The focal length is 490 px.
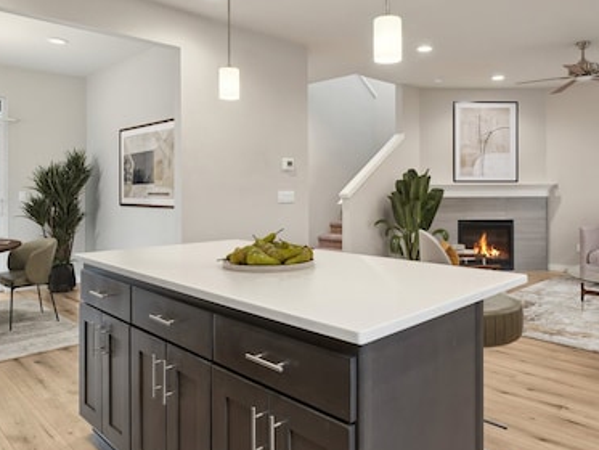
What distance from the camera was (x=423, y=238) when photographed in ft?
11.4

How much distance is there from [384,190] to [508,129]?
2.14 metres

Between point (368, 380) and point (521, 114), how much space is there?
6773mm

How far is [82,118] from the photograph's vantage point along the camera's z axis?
6589 millimetres

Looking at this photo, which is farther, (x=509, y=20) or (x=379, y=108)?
(x=379, y=108)

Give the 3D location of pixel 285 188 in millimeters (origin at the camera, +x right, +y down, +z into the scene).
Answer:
(-120, -345, 4631)

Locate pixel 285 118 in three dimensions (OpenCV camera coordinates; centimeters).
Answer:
(-12, -100, 458)

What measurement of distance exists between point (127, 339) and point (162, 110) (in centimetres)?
333

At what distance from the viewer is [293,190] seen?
4.69 meters

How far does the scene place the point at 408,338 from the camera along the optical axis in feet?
4.24

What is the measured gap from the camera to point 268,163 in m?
4.48

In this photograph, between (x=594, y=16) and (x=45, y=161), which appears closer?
(x=594, y=16)

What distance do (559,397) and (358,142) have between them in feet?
18.2

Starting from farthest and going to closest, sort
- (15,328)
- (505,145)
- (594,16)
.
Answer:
(505,145) → (15,328) → (594,16)

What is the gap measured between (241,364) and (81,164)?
530 centimetres

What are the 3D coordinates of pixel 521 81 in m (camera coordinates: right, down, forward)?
(3.01, -1.95, 6.35)

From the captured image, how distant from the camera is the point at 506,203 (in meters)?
6.95

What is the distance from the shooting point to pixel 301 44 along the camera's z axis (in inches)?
185

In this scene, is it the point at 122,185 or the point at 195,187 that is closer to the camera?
the point at 195,187

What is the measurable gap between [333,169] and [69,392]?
4.97 m

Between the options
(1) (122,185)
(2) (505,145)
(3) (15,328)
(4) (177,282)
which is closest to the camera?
(4) (177,282)

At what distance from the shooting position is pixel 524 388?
2.96m

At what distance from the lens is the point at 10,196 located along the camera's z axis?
6.10m
